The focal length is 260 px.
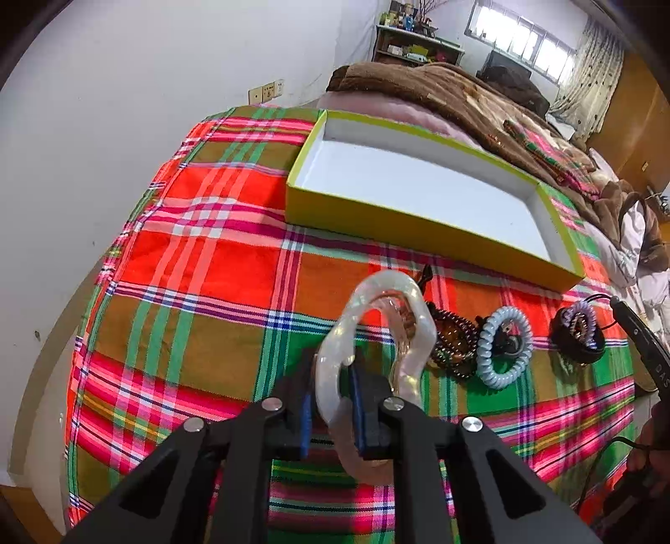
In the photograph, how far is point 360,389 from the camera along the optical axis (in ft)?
0.284

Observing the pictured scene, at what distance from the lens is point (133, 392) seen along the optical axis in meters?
0.105

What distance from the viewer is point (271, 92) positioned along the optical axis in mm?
939

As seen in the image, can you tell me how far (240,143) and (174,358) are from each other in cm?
21.5

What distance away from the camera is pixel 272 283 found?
5.89 inches

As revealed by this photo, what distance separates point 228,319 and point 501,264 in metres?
0.196

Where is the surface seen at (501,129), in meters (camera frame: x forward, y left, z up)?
(0.544, -0.523, 0.487)

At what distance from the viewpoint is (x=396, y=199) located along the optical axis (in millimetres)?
203

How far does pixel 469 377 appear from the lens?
13.4cm

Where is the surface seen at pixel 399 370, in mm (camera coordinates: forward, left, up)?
(100, -28, -34)

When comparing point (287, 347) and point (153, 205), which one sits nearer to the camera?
point (287, 347)

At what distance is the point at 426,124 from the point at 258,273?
0.435 metres

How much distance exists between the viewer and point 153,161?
2.082 feet

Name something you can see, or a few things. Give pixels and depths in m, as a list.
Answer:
- box [419, 226]: 0.155 m
- clip [373, 331]: 0.144 m

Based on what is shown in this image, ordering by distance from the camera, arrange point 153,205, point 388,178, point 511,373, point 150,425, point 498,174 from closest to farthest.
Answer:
point 150,425 < point 511,373 < point 153,205 < point 388,178 < point 498,174

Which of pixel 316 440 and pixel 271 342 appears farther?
pixel 271 342

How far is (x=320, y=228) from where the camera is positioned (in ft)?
0.569

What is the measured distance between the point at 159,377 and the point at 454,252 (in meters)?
0.207
